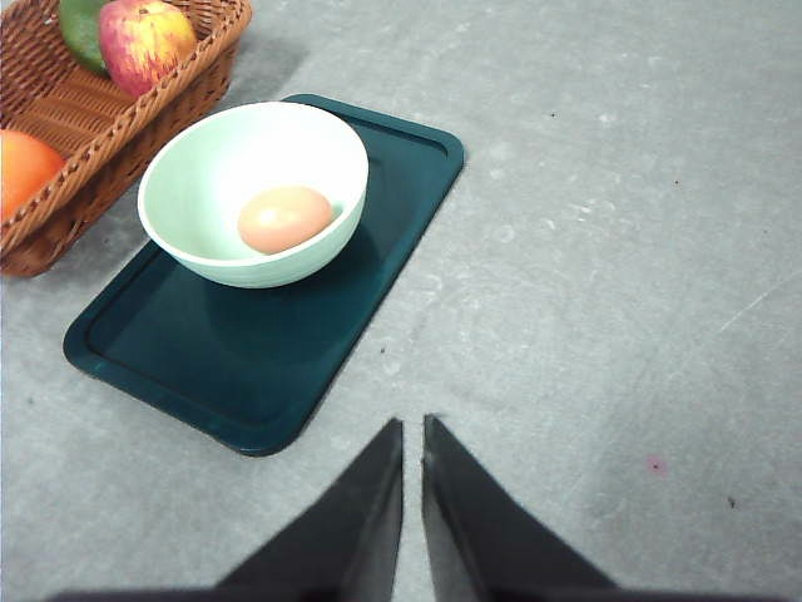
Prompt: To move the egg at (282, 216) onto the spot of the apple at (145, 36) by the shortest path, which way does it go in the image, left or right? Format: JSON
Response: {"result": "left"}

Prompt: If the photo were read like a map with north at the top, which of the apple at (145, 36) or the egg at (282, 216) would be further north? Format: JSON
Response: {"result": "the apple"}

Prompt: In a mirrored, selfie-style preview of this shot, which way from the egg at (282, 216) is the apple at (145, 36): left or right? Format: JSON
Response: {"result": "right"}

